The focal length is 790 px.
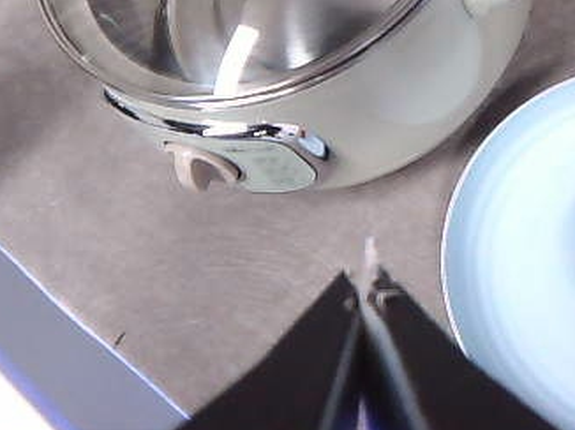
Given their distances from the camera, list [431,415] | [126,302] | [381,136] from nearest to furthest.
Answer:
1. [431,415]
2. [381,136]
3. [126,302]

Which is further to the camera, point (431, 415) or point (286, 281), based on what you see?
point (286, 281)

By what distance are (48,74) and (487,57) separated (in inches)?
13.07

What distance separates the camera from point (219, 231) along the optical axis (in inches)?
19.23

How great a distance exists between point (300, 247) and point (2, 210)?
8.62 inches

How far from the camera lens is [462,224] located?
40.9 cm

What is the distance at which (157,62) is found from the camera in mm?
437

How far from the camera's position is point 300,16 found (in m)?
0.484

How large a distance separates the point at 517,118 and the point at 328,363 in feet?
1.108

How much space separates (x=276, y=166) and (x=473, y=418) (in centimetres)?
31.0

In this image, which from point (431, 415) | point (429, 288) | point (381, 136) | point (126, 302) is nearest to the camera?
point (431, 415)

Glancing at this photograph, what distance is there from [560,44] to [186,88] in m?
0.216

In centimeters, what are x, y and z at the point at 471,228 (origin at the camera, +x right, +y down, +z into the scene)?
(9.6, 0.7, 41.0)

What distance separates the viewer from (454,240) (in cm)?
40.6

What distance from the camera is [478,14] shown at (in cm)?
34.8

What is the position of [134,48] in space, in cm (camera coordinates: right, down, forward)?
(-8.1, -8.8, 42.4)

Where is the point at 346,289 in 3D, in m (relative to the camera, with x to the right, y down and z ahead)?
(0.009, 0.011, 0.120)

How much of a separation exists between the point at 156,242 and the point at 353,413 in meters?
0.399

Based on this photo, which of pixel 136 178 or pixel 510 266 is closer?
pixel 510 266

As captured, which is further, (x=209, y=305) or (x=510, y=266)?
(x=209, y=305)

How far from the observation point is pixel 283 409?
0.088 meters

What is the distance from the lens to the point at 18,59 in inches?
23.33

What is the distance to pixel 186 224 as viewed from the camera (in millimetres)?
500
